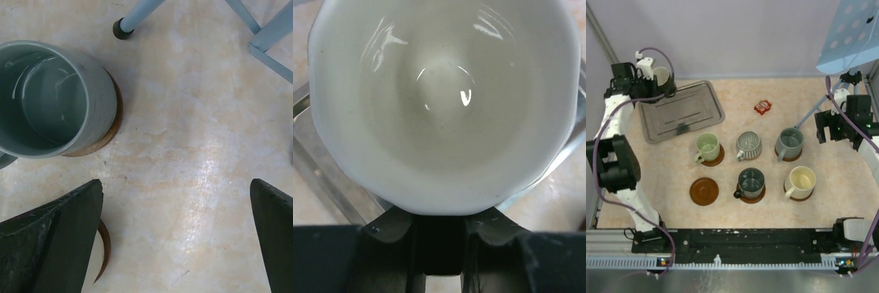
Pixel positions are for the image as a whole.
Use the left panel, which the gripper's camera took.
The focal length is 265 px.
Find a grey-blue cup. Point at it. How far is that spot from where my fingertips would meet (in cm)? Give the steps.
Where the fingertips would meet: at (176, 184), depth: about 14.9 cm
Grey-blue cup: at (34, 98), depth: about 27.2 cm
Ahead = object depth - fingertip depth = 27.2 - 14.9 = 12.3 cm
Right of the fingertips: about -15.1 cm
Down from the fingertips: about -7.2 cm
Distance = sqrt(ahead^2 + right^2 + down^2) = sqrt(12.3^2 + (-15.1)^2 + (-7.2)^2) = 20.8 cm
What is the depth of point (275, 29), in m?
0.217
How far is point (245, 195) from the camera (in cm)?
31.7
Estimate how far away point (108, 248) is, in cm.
31.2
